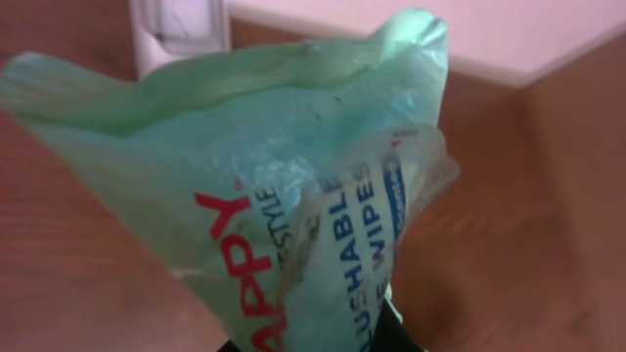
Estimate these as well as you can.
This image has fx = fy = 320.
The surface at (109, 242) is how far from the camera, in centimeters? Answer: approx. 32.4 centimeters
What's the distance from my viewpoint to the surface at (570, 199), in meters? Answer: approx. 0.699 meters
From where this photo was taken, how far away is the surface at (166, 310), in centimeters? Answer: approx. 33.1 centimeters
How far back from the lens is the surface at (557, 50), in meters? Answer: approx. 0.634 meters
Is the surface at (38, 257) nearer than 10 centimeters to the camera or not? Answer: no
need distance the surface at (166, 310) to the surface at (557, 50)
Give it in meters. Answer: approx. 0.814 meters
